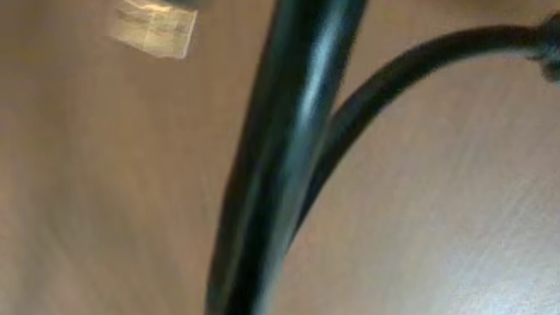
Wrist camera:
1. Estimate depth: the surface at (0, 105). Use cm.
~14.3cm.
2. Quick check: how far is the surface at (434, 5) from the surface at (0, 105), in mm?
~114mm.
